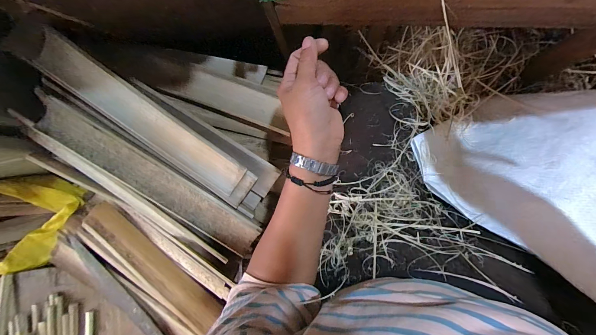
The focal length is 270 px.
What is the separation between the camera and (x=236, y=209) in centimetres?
49.3

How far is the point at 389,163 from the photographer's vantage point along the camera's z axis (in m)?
0.446

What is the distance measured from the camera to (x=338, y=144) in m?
0.308

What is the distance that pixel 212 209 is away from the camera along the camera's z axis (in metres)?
0.493

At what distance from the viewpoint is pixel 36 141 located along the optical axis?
0.498m

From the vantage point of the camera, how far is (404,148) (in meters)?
0.462

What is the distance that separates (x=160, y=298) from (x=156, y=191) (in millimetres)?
248

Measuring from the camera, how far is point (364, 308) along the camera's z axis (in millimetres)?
261

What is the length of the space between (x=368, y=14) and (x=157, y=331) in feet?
2.467

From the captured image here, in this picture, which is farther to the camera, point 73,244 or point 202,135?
point 73,244

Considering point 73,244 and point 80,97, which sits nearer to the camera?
point 80,97

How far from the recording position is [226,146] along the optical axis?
46.5 cm

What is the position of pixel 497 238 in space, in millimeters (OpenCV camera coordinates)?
(295, 105, 402)

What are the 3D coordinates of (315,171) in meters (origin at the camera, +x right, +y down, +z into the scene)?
(0.019, 0.005, 0.300)

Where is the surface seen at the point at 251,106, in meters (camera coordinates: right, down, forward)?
(-0.087, -0.114, 0.508)

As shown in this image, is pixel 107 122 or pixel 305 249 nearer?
pixel 305 249

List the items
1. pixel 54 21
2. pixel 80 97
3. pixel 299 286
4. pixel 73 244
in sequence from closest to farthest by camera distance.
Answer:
pixel 299 286
pixel 54 21
pixel 80 97
pixel 73 244

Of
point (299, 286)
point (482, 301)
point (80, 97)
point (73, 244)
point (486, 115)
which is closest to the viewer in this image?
point (482, 301)

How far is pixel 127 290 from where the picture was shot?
1.934 feet

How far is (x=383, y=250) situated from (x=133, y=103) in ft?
1.452

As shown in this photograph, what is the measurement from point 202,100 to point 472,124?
1.802ft

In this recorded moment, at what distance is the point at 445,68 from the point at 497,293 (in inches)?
15.65

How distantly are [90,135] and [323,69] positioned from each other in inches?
15.94
